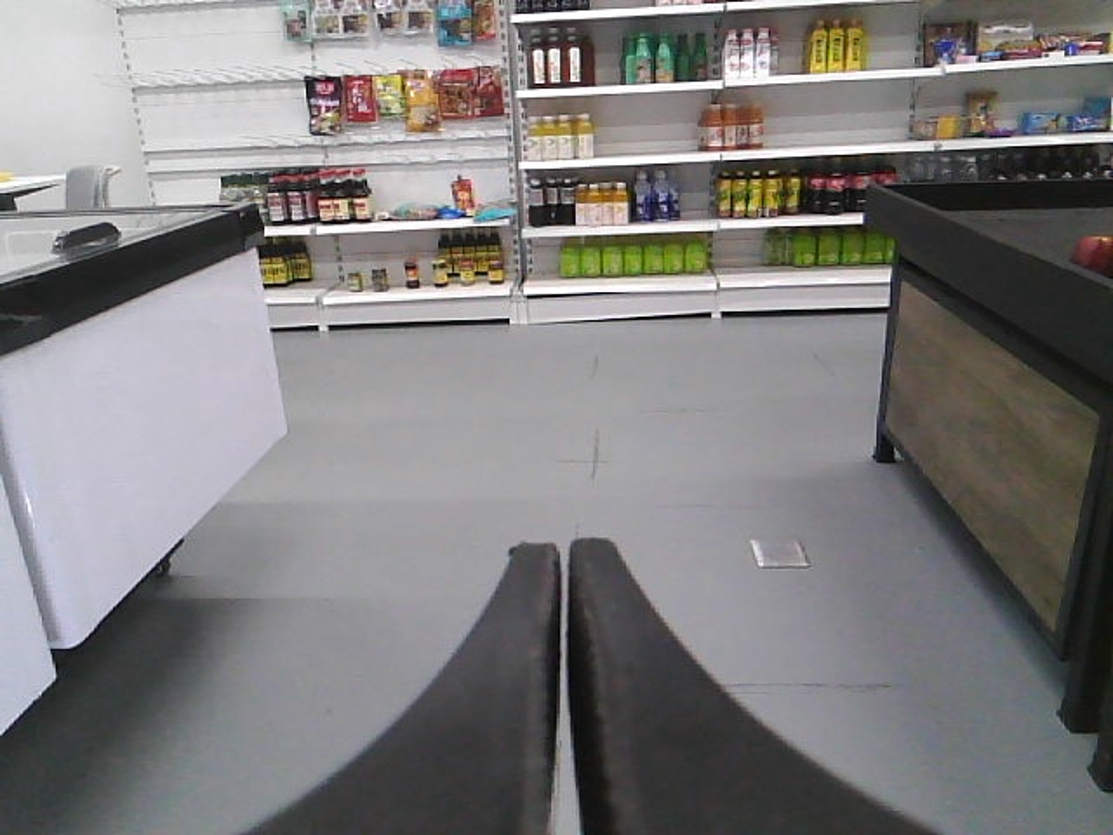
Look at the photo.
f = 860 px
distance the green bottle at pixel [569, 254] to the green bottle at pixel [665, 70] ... 91.3 cm
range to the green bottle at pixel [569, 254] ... 408.2 cm
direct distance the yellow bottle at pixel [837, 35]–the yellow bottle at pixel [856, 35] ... 8.0 cm
